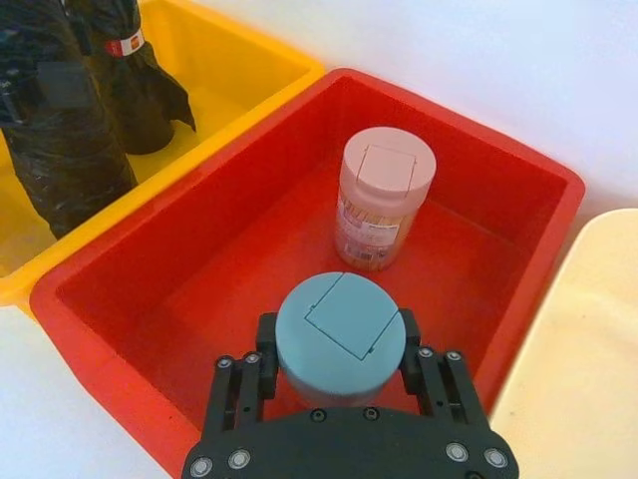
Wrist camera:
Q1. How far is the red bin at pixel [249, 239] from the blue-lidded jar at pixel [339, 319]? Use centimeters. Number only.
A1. 13.1

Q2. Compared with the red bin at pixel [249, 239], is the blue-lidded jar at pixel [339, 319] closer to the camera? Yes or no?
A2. yes

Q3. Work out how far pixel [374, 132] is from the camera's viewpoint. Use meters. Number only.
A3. 0.219

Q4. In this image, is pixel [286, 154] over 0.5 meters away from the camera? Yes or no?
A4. no

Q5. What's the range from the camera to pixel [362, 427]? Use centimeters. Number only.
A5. 9.9

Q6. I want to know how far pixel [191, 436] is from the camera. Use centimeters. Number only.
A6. 13.7

